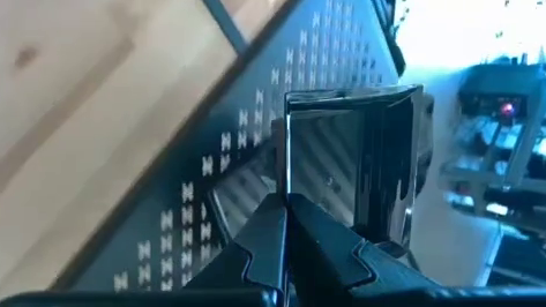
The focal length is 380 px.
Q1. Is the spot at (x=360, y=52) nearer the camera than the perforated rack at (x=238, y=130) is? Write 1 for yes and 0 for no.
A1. 0

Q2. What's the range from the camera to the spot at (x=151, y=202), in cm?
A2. 16.3cm

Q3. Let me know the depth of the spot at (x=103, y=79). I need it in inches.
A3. 11.2in

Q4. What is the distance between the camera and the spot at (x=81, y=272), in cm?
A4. 14.6cm

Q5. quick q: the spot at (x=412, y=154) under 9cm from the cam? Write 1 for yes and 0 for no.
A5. 0

